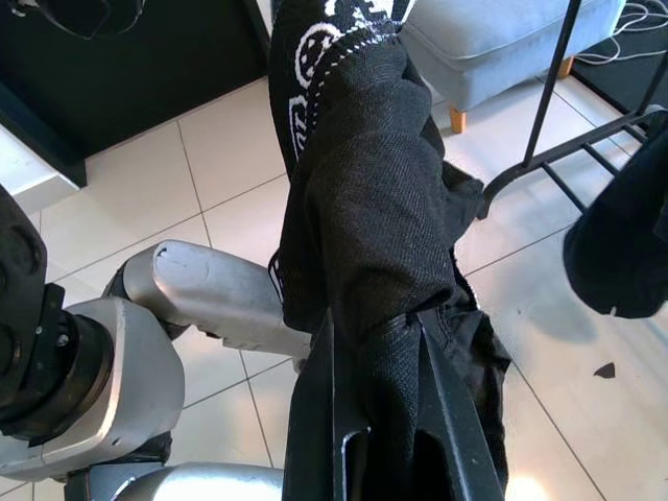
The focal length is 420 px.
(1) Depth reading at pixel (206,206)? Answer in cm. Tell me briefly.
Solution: Looks like 136.3 cm.
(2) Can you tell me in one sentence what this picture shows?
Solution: A gripper is holding up a piece of dark fabric above a tiled floor, with a silvery robot, a padded seat and a black metal frame around it.
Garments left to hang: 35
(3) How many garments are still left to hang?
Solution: There are 35 garments left to hang.
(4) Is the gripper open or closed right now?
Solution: It is closed on the fabric it's holding.
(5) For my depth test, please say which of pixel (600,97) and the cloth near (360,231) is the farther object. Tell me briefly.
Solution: Pixel (600,97), I'd say.
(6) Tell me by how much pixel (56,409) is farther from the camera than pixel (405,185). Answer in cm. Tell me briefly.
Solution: Close to 16.7 cm.
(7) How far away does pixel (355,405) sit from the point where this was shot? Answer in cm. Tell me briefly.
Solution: Looks like 6.7 cm.
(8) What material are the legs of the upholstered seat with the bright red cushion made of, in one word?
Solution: Wood, though the cushion is pale grey-blue rather than red.
